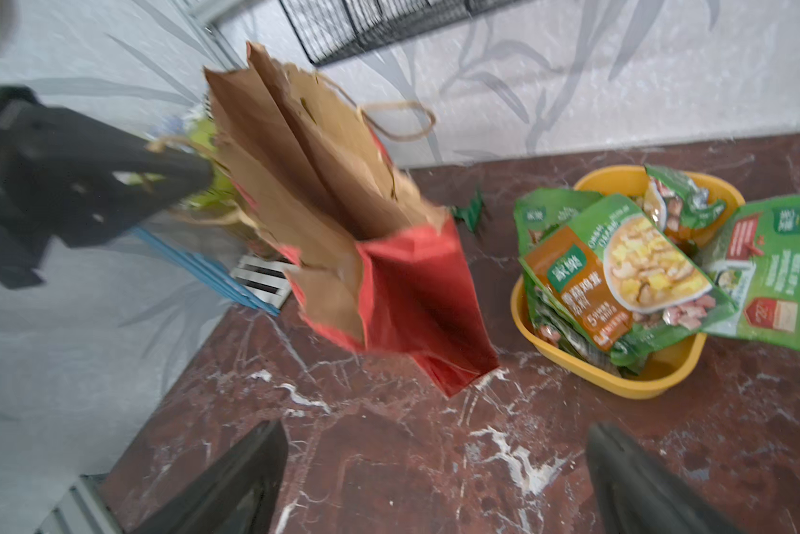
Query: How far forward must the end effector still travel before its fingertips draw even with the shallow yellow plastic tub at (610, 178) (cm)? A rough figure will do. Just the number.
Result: 34
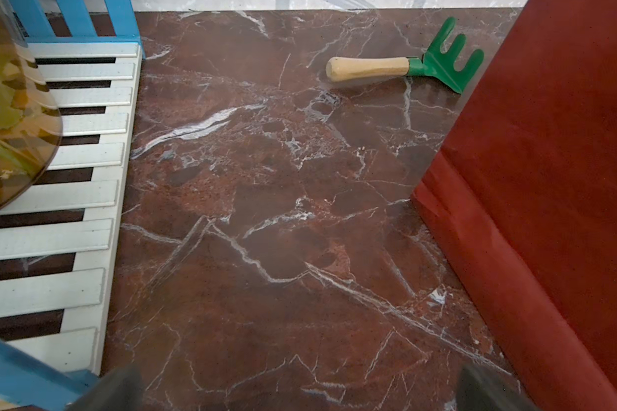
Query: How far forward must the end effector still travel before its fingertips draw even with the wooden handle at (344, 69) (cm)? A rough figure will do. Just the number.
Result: 28
